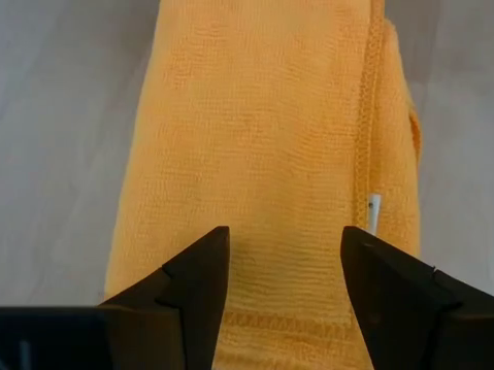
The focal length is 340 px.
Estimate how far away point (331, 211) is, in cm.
12.2
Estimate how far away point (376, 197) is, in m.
0.123
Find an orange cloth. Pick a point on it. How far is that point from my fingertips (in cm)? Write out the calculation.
Where the fingertips would meet: pixel (286, 246), depth: about 11.0 cm
Orange cloth: pixel (276, 136), depth: about 12.8 cm
Ahead = object depth - fingertip depth = 12.8 - 11.0 = 1.8 cm
Right of the fingertips: about -0.2 cm
Down from the fingertips: about -3.9 cm
Straight-line distance = sqrt(ahead^2 + right^2 + down^2) = sqrt(1.8^2 + (-0.2)^2 + (-3.9)^2) = 4.3 cm
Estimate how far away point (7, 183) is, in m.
0.143
